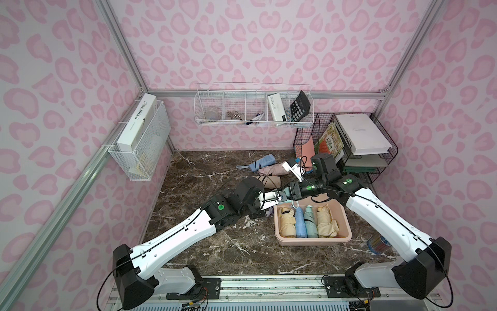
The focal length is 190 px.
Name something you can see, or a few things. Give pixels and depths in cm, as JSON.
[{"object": "white paper stack", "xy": [364, 137], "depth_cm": 94.3}, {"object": "small white box", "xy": [276, 104], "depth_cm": 92.9}, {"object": "black calculator", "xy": [299, 108], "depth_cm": 93.6}, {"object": "black wire desk organizer", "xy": [367, 168], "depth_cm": 99.2}]
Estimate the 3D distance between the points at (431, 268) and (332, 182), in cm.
27.8
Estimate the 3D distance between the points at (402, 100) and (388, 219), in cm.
72.4
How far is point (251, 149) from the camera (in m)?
1.238
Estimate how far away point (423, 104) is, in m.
0.798
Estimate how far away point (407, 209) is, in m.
0.889
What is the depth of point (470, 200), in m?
0.631
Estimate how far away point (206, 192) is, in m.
1.038
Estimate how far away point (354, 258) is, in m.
0.824
